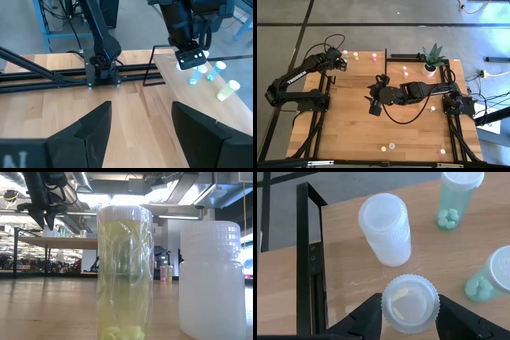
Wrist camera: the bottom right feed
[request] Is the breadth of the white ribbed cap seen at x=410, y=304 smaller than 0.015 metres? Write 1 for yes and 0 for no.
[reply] 0
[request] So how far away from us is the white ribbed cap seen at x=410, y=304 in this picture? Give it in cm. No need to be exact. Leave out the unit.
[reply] 9
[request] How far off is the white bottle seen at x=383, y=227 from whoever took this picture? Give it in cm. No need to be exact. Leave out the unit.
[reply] 11
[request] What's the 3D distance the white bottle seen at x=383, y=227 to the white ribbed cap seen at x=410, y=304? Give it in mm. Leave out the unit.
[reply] 49
